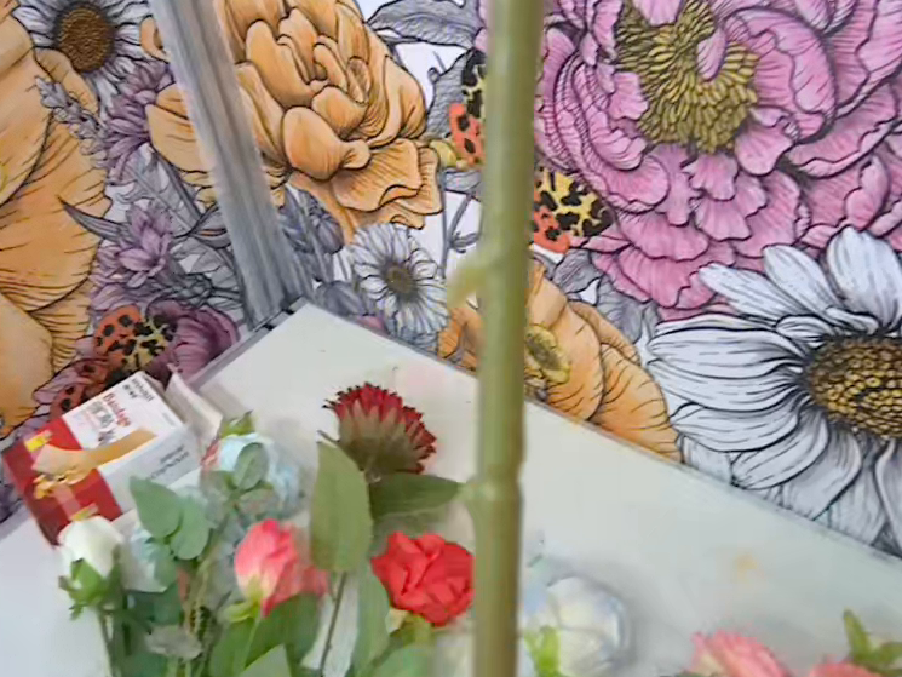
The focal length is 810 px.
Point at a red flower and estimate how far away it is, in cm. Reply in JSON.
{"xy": [388, 441], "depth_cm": 63.5}
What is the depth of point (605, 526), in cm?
63.1
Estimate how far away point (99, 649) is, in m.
0.585
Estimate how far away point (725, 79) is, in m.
0.487
